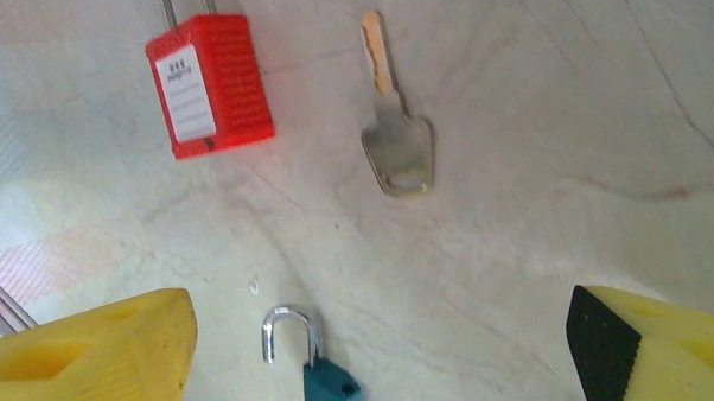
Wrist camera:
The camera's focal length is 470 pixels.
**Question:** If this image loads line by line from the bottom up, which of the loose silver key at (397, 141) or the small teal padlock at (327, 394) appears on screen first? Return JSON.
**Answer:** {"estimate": "the small teal padlock"}

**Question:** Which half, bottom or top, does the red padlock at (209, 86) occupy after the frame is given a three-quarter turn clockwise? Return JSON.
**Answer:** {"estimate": "bottom"}

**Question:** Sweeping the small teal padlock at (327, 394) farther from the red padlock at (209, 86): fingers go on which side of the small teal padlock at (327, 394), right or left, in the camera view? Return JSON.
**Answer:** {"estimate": "left"}

